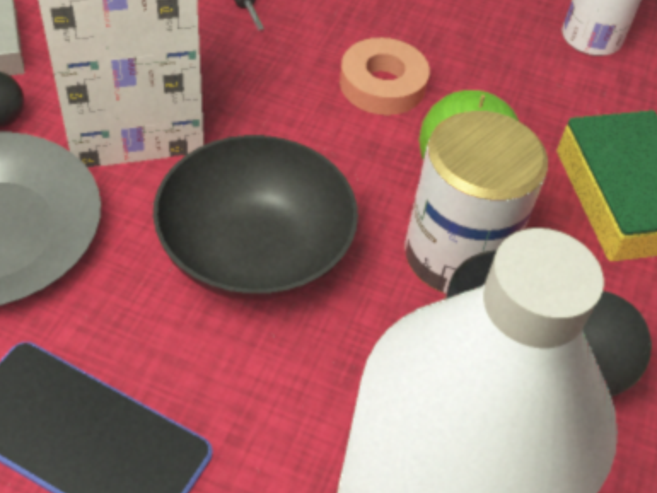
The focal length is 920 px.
Between the bottle @ (470, 449) and the bowl @ (255, 217), the one that comes first in depth is the bottle.
Between point (14, 226) and point (463, 374), the one that comes first in depth is point (463, 374).
Between point (46, 464) and point (11, 248), the one that comes first in depth is point (46, 464).
The depth of point (449, 203) is 55.8 centimeters.
